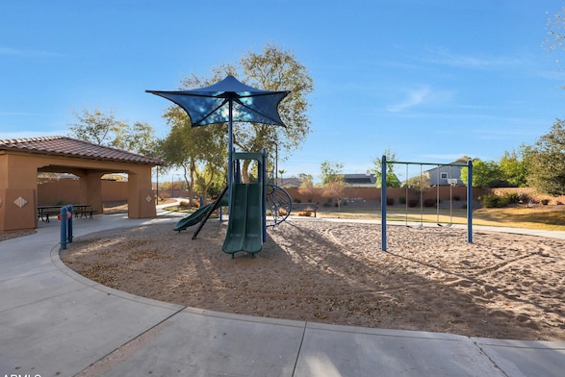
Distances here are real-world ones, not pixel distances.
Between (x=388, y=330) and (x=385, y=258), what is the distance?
4.07 meters

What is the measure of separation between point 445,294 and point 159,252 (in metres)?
6.56

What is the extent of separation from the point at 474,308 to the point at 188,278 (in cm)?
464

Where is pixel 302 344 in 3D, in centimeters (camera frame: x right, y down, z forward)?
(21, 163, 327)

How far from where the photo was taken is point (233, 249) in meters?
7.24

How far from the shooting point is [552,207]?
25.2 metres

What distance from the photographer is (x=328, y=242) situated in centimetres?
963

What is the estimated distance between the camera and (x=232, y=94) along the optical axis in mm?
9904

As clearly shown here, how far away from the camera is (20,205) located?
12531 millimetres

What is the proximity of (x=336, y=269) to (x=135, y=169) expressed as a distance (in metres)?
14.6

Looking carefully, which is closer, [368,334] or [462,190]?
[368,334]

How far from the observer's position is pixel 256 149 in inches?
951

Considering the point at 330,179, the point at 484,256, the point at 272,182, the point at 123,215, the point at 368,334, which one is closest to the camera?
the point at 368,334

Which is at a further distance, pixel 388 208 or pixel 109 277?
pixel 388 208

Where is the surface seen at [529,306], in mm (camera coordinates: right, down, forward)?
(3552, 1695, 4545)

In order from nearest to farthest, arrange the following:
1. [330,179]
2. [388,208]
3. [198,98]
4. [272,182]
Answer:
[198,98] < [272,182] < [388,208] < [330,179]

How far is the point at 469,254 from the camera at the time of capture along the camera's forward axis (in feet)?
26.3

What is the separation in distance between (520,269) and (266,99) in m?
8.33

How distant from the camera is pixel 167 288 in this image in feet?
17.2

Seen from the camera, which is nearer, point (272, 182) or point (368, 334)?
point (368, 334)

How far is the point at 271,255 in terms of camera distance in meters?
7.82

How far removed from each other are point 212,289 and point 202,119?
8.50m

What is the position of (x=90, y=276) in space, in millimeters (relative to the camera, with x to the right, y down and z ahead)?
(-3582, 1646, 5851)
